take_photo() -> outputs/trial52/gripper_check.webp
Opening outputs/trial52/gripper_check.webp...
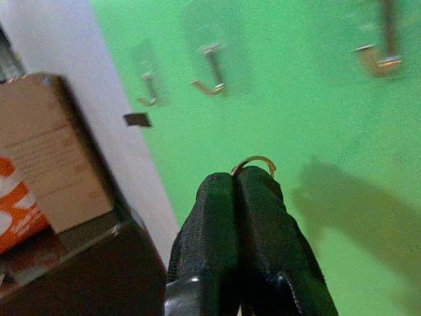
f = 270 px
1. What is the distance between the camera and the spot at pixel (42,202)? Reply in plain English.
26.7 inches from the camera.
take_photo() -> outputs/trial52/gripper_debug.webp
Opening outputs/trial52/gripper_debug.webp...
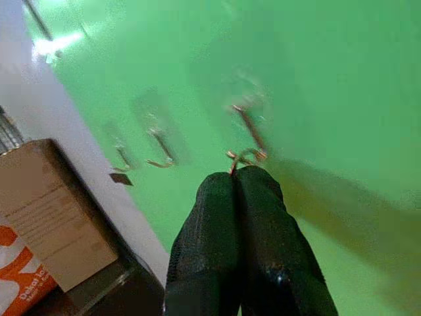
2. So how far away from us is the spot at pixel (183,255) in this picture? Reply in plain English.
Looks like 2.4 inches.
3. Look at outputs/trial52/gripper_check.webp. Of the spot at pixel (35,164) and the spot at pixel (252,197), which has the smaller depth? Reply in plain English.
I'd say the spot at pixel (252,197).
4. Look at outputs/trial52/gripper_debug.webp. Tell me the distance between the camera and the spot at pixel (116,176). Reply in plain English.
Roughly 14.5 inches from the viewpoint.
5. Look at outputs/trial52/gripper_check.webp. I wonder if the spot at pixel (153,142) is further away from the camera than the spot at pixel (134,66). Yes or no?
yes
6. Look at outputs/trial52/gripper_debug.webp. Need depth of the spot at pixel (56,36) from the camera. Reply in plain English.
About 9.5 inches from the camera.
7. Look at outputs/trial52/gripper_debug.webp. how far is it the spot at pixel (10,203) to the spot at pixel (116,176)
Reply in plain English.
Somewhere around 18.6 inches.
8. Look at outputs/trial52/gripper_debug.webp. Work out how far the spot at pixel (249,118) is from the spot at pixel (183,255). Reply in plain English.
Looks like 2.4 inches.
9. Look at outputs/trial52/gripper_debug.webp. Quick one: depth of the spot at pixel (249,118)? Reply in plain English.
Estimated at 4.1 inches.
